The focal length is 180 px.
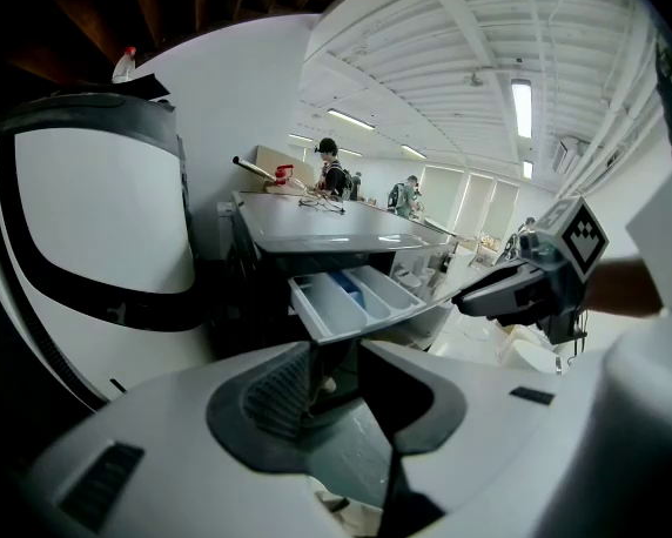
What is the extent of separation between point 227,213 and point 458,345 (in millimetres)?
2446

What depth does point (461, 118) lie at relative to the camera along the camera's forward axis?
7.030 ft

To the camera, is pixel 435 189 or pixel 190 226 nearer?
pixel 190 226

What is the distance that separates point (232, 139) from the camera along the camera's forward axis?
1.043 meters

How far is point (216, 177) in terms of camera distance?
1.130m

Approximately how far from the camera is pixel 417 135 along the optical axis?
357.3 cm

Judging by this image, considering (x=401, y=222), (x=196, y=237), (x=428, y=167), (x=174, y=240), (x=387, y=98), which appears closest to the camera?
(x=174, y=240)

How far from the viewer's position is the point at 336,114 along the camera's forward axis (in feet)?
9.389

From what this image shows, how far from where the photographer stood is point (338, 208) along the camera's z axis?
53.9 cm

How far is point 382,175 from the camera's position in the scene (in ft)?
18.812

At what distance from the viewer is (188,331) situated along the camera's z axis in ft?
1.044

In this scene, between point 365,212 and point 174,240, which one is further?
point 365,212

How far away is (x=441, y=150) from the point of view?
405.3cm

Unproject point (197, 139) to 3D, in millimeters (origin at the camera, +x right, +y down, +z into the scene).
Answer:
(-1002, -925, 888)

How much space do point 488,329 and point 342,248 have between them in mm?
2814

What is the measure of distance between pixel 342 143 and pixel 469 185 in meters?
4.468

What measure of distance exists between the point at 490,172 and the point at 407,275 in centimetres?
674.4

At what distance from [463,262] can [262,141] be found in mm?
3625

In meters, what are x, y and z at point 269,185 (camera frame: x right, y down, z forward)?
(-0.350, -0.439, 0.837)

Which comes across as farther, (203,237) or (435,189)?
(435,189)

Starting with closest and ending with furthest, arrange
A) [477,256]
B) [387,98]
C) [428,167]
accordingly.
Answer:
[387,98] → [477,256] → [428,167]

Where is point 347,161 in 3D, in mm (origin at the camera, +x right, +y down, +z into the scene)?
(429, -4028, 5956)

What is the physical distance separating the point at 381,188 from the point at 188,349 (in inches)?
260.96
